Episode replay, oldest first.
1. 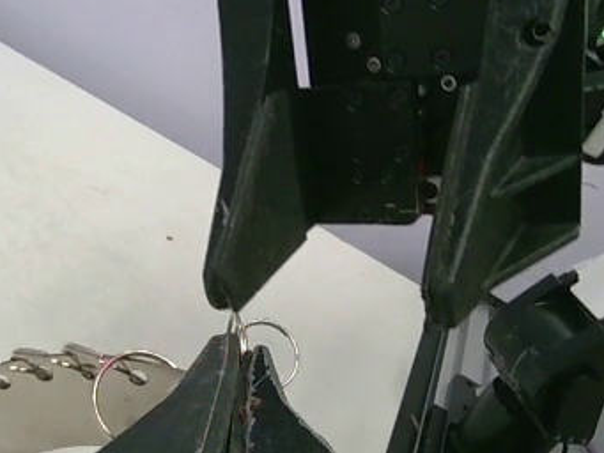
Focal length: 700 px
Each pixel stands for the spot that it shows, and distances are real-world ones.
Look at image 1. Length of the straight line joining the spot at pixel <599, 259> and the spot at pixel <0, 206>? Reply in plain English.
Just about 43 cm.

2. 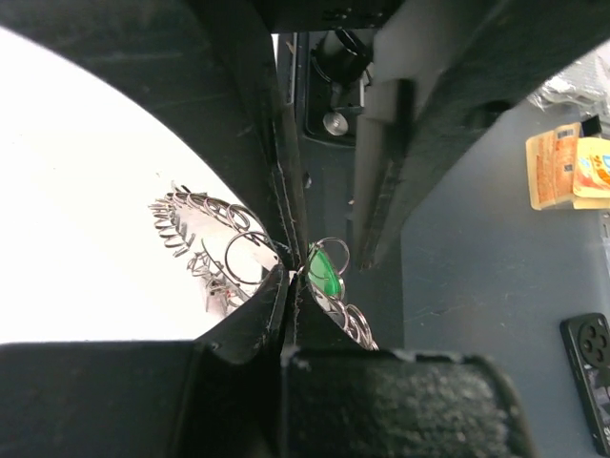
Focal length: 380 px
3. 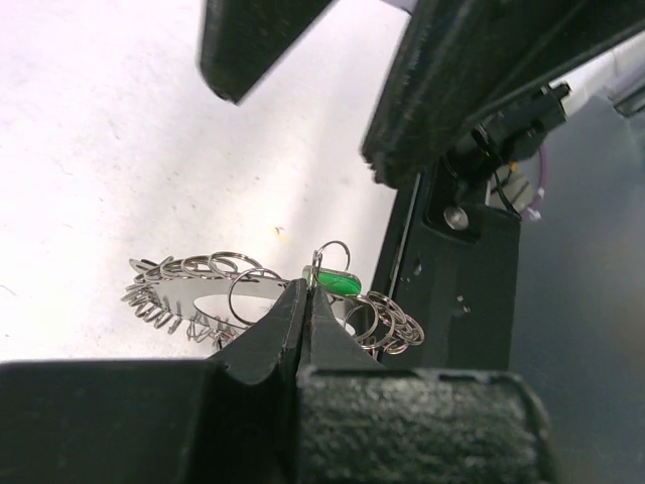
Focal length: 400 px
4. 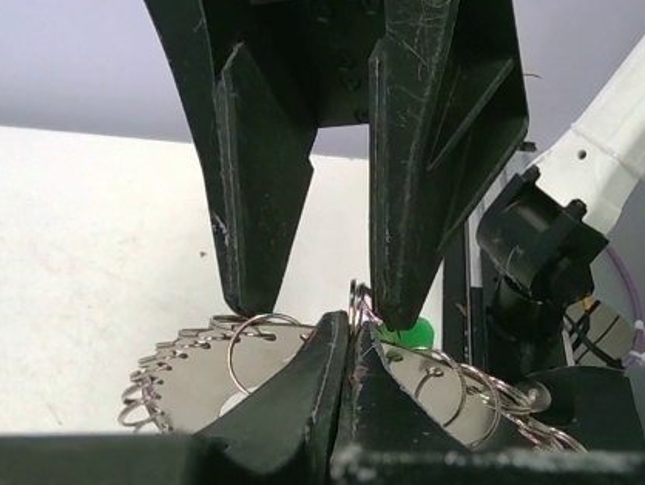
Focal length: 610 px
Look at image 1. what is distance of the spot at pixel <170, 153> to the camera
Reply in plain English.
Roughly 76 cm from the viewpoint.

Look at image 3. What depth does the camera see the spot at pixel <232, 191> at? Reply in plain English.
I'd say 40 cm.

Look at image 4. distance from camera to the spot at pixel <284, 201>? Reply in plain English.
It's roughly 18 cm from the lens.

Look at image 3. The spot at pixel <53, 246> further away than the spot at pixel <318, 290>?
yes

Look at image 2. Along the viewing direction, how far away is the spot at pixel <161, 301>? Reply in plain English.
Approximately 33 cm.

